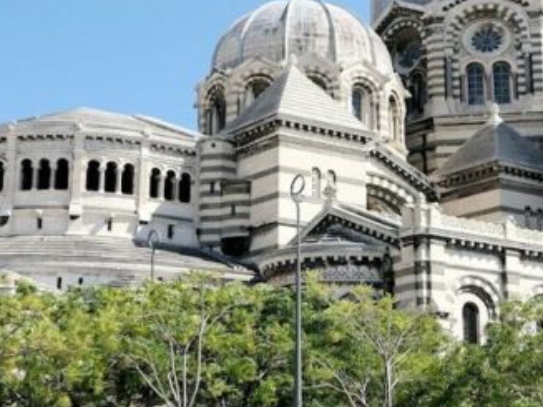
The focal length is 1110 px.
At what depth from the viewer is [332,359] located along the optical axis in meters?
32.4

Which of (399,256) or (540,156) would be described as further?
(540,156)

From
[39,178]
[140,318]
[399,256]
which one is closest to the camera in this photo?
[140,318]

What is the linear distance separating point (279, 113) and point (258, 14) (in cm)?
1363

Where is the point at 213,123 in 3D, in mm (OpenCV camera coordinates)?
(-3243, -4454, 62022)

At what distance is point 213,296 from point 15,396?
615cm

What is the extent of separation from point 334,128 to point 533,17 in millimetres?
21483

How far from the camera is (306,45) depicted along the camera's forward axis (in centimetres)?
6058

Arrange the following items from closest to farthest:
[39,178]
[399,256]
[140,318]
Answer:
1. [140,318]
2. [399,256]
3. [39,178]

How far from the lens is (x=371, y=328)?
104ft

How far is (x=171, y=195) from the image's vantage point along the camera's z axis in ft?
177

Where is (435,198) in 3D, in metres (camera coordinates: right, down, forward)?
(9.00, -0.27, 60.47)

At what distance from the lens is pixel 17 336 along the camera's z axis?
2575 cm

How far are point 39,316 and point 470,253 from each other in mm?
22145

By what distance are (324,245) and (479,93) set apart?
27.0 metres

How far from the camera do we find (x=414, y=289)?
139ft

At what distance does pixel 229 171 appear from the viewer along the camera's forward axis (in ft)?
177

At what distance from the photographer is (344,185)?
5287cm

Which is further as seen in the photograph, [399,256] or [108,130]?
[108,130]

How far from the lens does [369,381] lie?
32890 mm

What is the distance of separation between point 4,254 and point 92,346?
17511 millimetres

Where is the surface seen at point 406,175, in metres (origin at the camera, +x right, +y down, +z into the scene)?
(7.02, -1.47, 57.66)

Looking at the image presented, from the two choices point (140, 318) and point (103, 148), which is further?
point (103, 148)
